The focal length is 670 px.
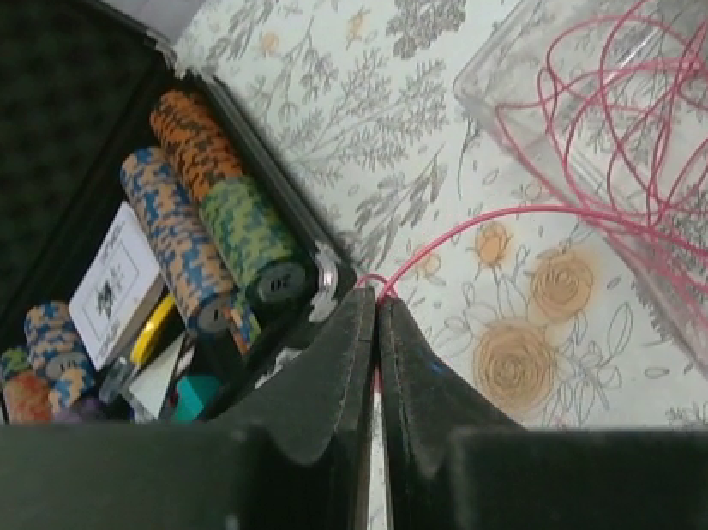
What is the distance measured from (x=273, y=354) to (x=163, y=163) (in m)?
0.164

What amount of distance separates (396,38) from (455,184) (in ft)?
0.319

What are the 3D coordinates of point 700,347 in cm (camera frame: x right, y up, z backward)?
(12.4, -3.0, -23.7)

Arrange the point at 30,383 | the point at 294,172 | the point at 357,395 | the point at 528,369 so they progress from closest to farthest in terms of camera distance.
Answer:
the point at 357,395, the point at 528,369, the point at 294,172, the point at 30,383

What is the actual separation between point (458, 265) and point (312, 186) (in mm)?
113

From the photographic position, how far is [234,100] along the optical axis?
1.401 feet

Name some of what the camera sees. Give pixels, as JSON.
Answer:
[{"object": "pink wire", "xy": [672, 136]}]

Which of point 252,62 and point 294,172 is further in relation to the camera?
point 252,62

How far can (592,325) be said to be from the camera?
26.5 centimetres

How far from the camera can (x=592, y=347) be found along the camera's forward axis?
0.263 m

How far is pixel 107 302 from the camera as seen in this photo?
0.457m

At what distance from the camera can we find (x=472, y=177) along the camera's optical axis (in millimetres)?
314

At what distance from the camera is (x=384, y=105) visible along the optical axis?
14.12 inches

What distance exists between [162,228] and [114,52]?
12.7 cm

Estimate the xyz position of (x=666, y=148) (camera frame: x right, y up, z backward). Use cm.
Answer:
(12.2, 4.5, -25.4)

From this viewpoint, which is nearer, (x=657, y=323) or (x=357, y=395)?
(x=357, y=395)

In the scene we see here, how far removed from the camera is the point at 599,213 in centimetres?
26.6

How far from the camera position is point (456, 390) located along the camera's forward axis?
90 mm
